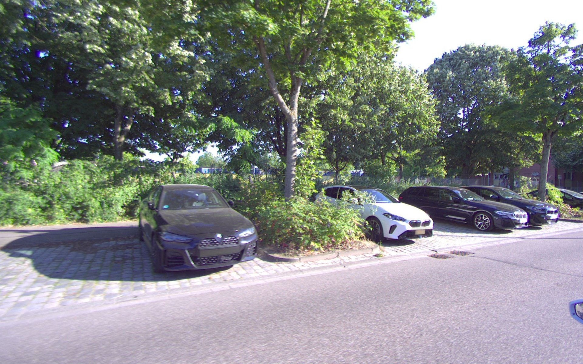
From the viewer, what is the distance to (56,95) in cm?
1713

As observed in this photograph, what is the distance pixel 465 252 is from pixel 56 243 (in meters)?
9.90

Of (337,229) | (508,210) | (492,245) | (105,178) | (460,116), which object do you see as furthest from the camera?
(460,116)

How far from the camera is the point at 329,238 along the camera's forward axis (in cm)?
718

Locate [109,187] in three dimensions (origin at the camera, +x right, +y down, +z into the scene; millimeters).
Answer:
(-6544, 129, 10591)

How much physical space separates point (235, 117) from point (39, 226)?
7.85m

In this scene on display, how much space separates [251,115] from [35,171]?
28.3 feet

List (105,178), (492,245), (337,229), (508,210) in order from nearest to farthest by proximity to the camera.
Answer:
(337,229) < (492,245) < (508,210) < (105,178)

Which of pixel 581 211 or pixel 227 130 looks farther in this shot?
pixel 581 211

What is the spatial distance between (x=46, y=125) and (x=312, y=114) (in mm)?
9489

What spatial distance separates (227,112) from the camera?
13457 mm

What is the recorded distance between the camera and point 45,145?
33.9 ft

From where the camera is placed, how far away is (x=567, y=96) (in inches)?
544

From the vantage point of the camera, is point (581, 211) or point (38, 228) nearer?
point (38, 228)

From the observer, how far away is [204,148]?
113 ft

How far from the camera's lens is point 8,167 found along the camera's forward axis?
9763 millimetres

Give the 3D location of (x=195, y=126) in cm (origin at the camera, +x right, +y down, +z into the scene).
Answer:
(-409, -231, 1242)

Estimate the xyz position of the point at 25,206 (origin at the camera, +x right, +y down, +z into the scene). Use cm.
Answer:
(-842, 66, 939)

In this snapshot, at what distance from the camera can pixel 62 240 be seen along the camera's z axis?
24.2ft

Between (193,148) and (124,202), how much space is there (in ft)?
77.8

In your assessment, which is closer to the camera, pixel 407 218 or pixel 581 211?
pixel 407 218

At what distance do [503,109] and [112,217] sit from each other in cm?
1742

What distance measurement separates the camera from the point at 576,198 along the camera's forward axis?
53.2ft
